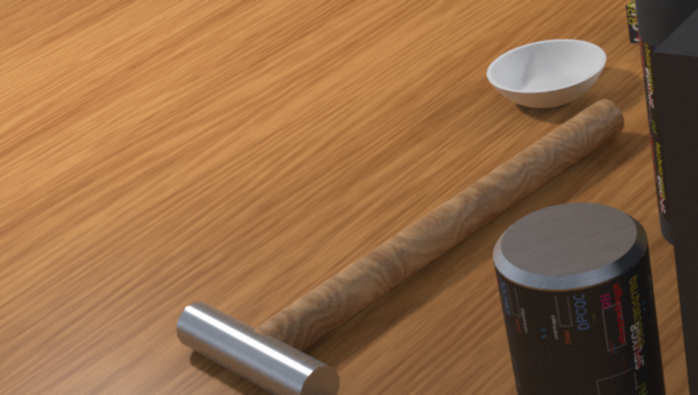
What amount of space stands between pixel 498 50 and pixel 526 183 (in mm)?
237

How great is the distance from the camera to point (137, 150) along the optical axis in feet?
3.501

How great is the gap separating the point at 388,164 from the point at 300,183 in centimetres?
6.1

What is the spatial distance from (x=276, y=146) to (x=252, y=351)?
0.288 metres

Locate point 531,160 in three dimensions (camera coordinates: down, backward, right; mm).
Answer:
(-23, -884, 112)

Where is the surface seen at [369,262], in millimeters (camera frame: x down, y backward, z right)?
(37, -816, 12)

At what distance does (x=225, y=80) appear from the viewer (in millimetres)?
1147

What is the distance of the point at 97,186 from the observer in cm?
102.8

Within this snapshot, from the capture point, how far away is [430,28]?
1.154 metres

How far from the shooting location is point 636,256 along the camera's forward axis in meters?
0.597

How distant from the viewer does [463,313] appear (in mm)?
797

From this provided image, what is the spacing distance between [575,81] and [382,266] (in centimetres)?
26.9

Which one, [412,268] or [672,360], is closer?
[672,360]

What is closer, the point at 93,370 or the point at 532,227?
the point at 532,227

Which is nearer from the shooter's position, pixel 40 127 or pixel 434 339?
pixel 434 339

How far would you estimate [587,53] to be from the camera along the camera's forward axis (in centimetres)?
101.3

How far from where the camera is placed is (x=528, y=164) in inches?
34.69
